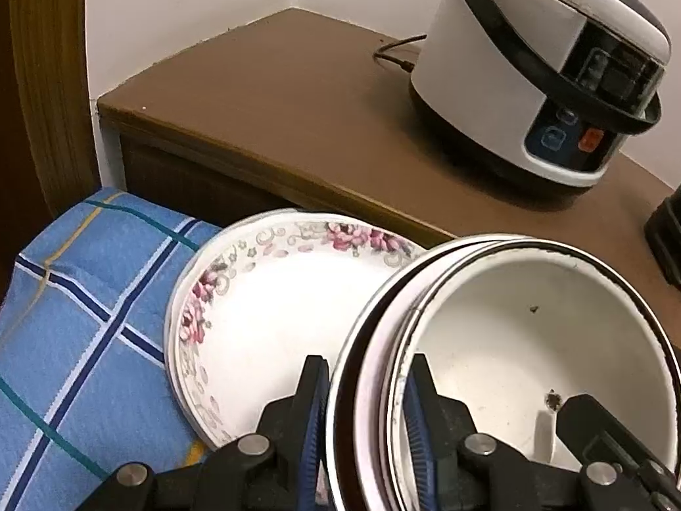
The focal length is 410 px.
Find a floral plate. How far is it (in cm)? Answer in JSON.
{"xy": [279, 309], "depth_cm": 23.3}
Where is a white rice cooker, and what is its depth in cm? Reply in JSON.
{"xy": [541, 60], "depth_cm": 22.7}
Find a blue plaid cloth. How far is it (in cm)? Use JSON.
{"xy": [46, 337], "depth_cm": 18.3}
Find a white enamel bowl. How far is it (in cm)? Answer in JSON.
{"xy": [521, 337], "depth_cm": 14.2}
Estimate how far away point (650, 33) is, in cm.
20.0
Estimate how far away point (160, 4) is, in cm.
27.4
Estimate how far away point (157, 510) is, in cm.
6.2
